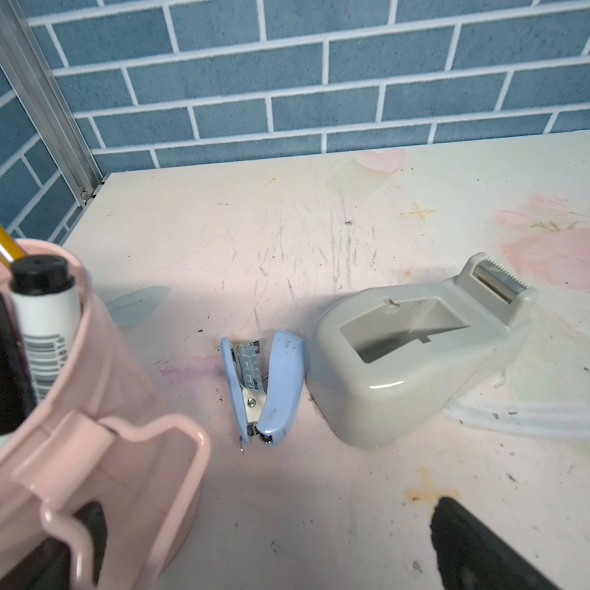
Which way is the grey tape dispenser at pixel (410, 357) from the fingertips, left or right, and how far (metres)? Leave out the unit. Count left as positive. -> -0.063
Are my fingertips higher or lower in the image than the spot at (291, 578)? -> higher
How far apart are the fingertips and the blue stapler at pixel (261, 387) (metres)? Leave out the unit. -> 0.080
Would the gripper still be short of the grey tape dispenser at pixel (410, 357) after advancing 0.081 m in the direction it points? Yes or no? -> no
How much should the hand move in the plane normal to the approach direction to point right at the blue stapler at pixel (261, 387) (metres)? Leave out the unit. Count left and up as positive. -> (0.004, -0.022)
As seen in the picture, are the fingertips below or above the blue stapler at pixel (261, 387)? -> below
